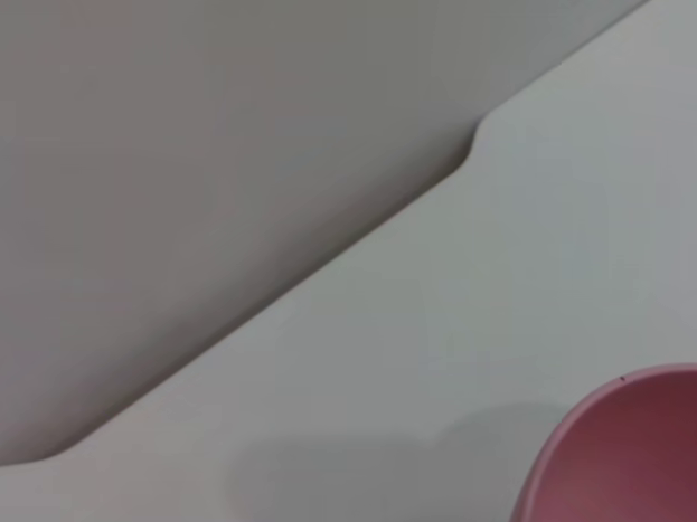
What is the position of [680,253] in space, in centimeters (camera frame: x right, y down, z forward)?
(19.6, -0.5, 40.9)

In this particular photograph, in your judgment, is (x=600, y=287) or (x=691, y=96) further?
(x=691, y=96)

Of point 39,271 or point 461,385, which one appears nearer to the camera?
point 39,271

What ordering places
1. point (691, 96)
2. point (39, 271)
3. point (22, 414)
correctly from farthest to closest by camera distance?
1. point (691, 96)
2. point (22, 414)
3. point (39, 271)

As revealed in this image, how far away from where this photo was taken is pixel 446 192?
0.46 m

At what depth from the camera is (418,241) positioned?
0.44 meters

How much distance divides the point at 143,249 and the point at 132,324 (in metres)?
0.05

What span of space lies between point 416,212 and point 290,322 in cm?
11.4

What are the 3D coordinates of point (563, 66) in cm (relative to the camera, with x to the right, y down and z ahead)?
(16.2, -14.8, 52.3)

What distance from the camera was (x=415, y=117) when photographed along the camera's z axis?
444 millimetres

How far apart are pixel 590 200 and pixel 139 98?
0.28 meters

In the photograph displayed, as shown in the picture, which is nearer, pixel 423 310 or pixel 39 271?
pixel 39 271

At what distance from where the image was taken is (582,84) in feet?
1.67

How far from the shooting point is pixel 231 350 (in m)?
0.40

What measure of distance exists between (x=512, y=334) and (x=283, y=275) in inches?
6.00

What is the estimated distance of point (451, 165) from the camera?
1.655 ft

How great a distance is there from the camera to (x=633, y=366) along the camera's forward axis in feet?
1.21

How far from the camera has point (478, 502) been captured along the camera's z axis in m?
0.33

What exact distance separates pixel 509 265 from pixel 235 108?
19.0 cm

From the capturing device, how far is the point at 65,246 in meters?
0.32

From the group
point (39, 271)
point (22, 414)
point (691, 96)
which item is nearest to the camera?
point (39, 271)

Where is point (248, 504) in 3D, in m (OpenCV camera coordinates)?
(-0.050, 0.123, 0.345)

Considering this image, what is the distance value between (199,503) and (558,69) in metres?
0.40
